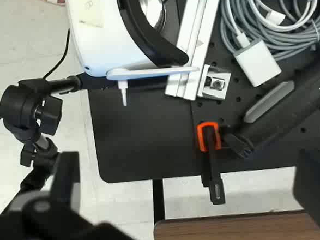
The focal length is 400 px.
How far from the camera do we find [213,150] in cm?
51.9

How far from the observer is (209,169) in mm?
527

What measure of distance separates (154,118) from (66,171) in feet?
1.36

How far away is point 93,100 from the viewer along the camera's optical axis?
1.809 ft

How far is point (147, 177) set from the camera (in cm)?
56.0

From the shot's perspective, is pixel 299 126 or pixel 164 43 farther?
pixel 299 126

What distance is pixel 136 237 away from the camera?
143.1cm

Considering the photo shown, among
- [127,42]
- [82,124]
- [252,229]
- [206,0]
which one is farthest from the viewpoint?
[82,124]

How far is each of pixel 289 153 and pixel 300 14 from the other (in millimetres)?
177

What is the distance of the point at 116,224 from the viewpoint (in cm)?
143.3

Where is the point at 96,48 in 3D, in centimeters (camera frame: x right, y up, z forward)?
(-6.4, 7.2, 40.0)

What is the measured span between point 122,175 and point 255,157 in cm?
18.2

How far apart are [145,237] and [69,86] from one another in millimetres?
1040

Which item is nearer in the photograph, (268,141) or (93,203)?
(268,141)

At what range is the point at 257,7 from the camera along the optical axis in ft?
1.63

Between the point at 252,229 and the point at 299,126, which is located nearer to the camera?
the point at 299,126

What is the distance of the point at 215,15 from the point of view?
0.49 metres

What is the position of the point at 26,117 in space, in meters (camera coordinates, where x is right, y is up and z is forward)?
(-0.112, 0.002, 0.326)

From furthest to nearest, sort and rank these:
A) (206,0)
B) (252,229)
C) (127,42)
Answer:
(252,229), (206,0), (127,42)

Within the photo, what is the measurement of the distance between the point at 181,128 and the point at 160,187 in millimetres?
603

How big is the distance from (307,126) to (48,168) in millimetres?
336

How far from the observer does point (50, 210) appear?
109mm

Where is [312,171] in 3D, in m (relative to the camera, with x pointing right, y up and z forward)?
(0.056, -0.019, 0.154)
